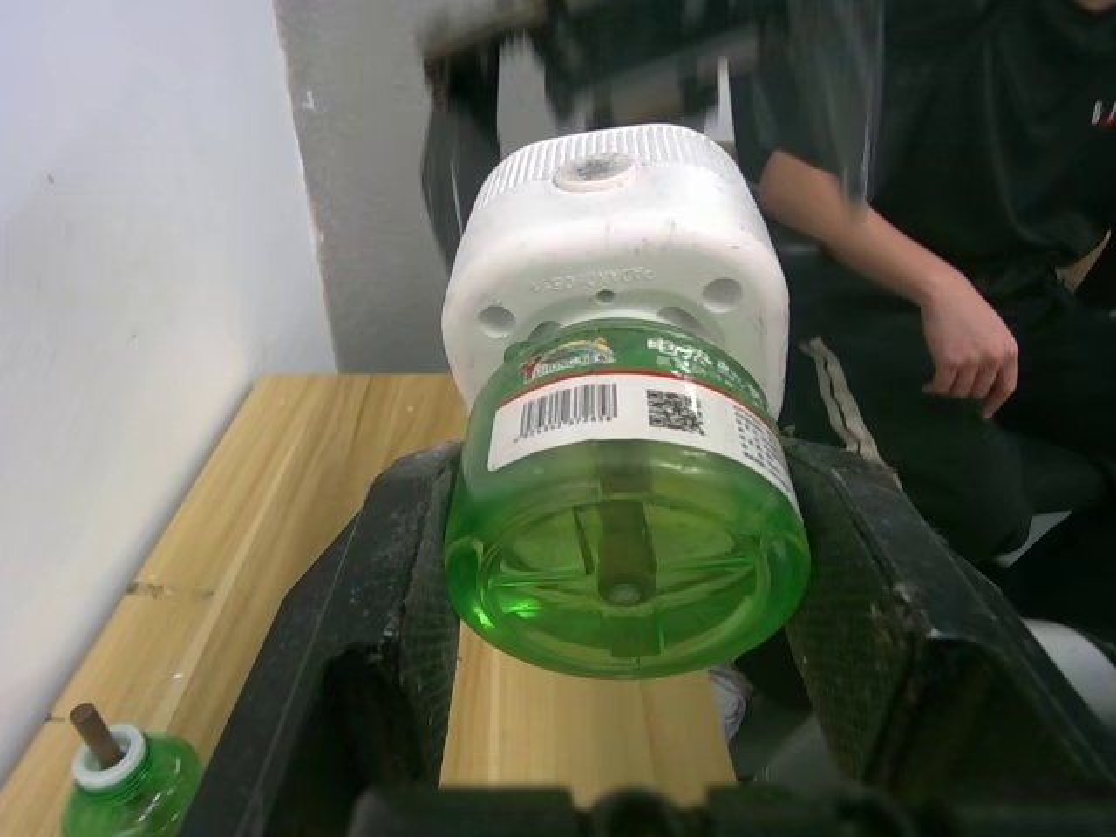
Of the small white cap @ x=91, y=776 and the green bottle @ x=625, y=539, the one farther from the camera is the small white cap.
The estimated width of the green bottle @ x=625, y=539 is 1.6 inches.
